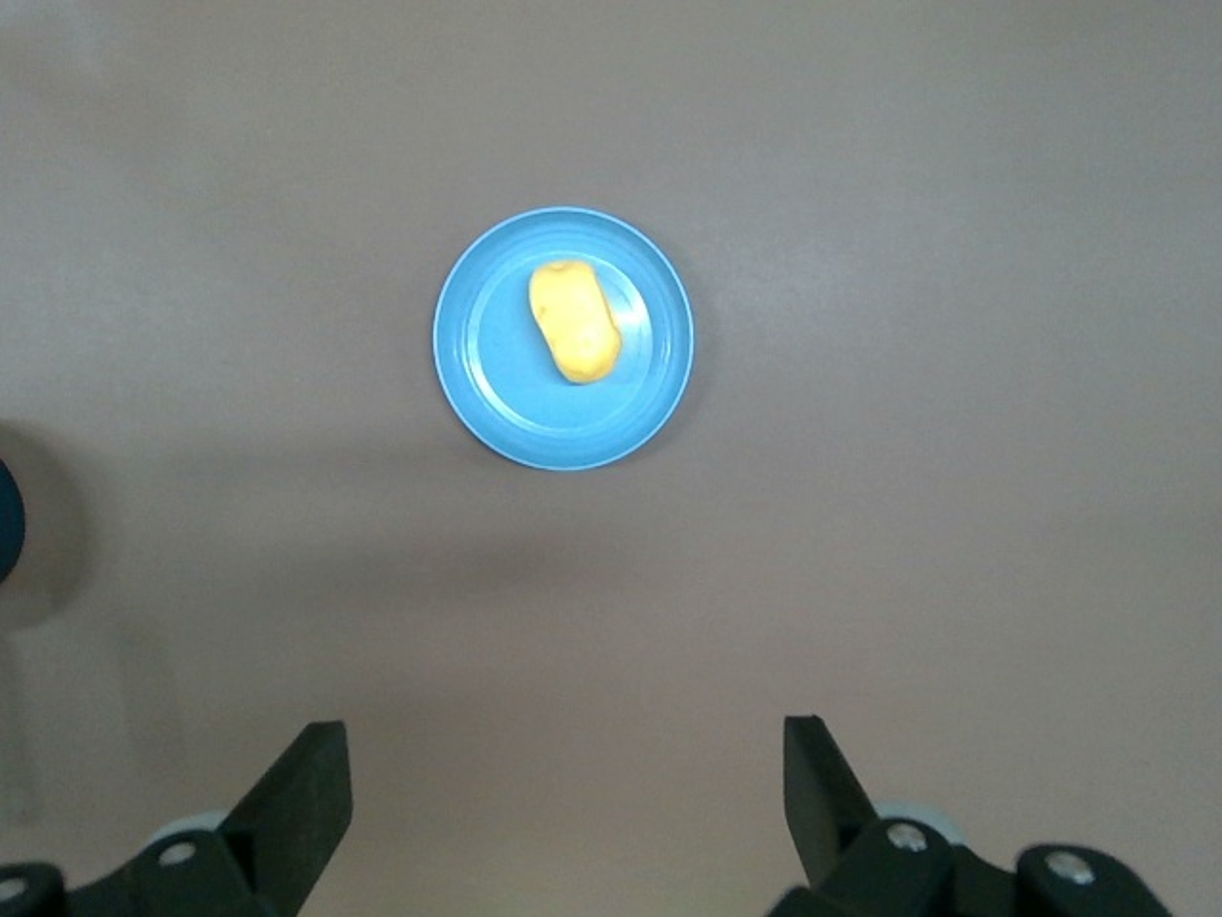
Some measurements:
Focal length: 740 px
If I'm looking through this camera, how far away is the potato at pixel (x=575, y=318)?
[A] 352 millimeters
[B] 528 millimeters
B
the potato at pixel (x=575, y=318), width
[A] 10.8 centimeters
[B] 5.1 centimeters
B
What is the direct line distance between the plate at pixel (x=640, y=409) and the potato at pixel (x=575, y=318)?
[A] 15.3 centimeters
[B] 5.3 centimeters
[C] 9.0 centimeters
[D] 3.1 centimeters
C
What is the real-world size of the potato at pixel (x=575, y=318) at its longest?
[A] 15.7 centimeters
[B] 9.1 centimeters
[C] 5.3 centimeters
B
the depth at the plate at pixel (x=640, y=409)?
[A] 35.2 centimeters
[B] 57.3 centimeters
B
